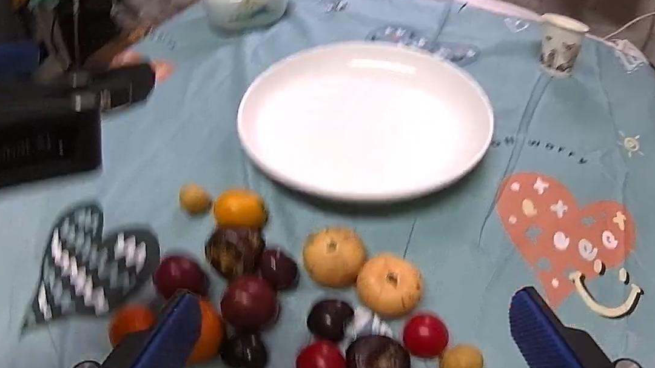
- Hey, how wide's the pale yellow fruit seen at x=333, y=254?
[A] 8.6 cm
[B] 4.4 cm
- [B] 4.4 cm
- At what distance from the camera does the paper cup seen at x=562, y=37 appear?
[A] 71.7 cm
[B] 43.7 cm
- [B] 43.7 cm
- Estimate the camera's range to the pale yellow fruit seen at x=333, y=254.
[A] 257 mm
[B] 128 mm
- [A] 257 mm
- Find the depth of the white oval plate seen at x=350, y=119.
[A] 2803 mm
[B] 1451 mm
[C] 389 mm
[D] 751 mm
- [C] 389 mm
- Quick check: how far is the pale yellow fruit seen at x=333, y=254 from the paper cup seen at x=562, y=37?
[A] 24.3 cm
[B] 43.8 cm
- [B] 43.8 cm
